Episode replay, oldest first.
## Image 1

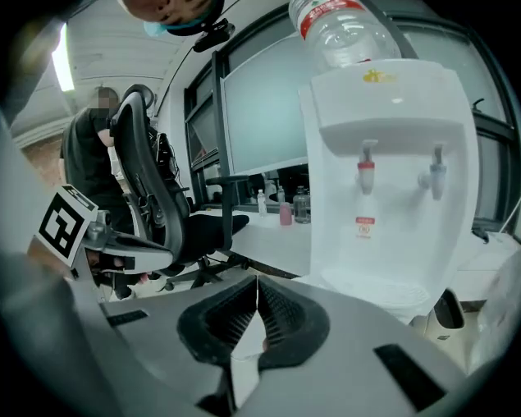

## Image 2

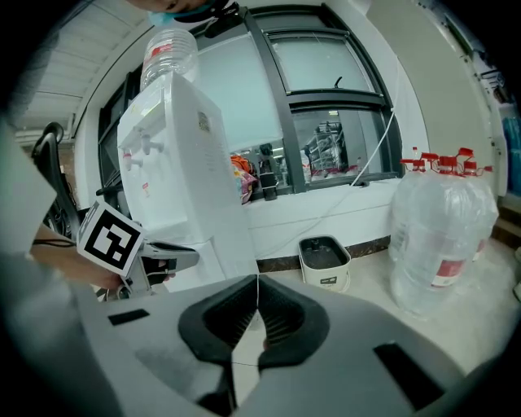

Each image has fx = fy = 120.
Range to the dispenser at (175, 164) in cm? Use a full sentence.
Seen from the camera, the dispenser at (175, 164) lies at a depth of 21.0 cm.

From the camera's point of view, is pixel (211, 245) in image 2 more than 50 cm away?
no

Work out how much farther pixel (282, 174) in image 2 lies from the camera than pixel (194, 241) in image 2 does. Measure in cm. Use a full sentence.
The range offset of pixel (282, 174) in image 2 beyond pixel (194, 241) in image 2 is 62.7 cm.

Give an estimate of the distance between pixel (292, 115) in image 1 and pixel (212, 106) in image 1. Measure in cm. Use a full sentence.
Pixel (292, 115) in image 1 and pixel (212, 106) in image 1 sit about 112.7 cm from each other.

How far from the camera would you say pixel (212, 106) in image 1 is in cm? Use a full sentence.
In camera coordinates, pixel (212, 106) in image 1 has a depth of 124.3 cm.

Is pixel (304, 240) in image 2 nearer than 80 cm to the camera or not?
yes

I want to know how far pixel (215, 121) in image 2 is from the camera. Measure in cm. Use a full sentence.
The camera is separated from pixel (215, 121) in image 2 by 35.7 cm.

